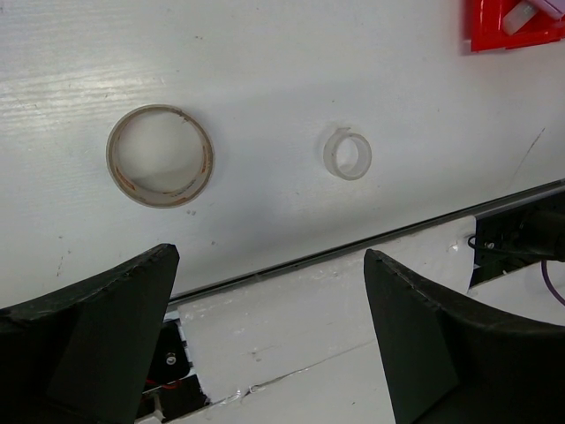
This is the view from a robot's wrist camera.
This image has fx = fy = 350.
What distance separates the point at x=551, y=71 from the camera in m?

0.457

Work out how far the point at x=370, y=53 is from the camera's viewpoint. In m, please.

0.364

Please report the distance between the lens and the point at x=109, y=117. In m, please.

0.299

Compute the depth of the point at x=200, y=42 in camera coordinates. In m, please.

0.307

